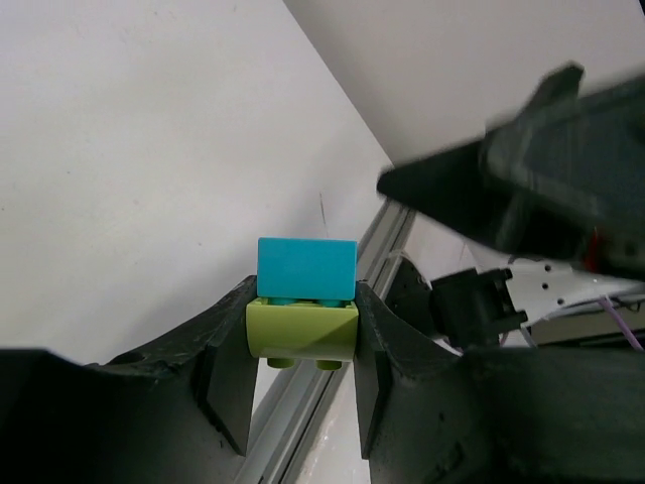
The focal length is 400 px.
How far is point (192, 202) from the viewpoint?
0.363 m

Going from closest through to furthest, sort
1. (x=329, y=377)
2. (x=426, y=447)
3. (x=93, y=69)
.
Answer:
(x=426, y=447) < (x=93, y=69) < (x=329, y=377)

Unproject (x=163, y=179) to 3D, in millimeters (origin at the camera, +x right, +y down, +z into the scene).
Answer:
(-140, -58, 348)

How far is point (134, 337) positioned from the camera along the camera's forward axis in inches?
11.32

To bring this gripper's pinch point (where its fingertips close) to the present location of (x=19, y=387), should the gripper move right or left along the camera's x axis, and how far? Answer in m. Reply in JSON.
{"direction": "left", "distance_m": 0.021}

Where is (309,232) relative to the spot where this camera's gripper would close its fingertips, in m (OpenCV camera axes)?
(-0.009, -0.032, 0.315)

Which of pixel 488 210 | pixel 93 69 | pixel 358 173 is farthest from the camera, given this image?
pixel 358 173

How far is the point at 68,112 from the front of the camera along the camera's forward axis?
1.008ft

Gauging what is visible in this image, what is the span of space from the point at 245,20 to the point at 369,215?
1.007 feet

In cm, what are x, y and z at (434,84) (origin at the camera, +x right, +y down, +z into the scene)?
(17.6, -25.3, 61.6)

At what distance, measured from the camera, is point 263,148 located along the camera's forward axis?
17.92 inches

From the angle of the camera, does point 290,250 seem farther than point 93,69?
No

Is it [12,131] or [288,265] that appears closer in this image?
[288,265]

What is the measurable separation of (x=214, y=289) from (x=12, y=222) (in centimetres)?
15.1

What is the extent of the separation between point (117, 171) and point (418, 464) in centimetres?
33.3

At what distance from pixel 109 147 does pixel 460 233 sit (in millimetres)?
285

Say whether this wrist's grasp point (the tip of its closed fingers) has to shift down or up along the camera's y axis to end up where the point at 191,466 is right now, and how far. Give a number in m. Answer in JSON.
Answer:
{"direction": "down", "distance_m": 0.025}

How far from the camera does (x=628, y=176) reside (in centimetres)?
9.7

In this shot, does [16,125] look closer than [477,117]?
Yes

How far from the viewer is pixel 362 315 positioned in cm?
10.9

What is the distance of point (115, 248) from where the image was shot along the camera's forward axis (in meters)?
0.299

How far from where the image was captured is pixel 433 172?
0.597 ft

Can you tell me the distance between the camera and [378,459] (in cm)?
8.0

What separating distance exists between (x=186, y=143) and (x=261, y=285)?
29.9 centimetres

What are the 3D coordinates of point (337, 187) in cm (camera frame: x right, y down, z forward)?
(2.0, -7.9, 53.4)

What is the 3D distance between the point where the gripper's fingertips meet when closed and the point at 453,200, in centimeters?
8.4

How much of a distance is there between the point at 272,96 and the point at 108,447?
49.9cm
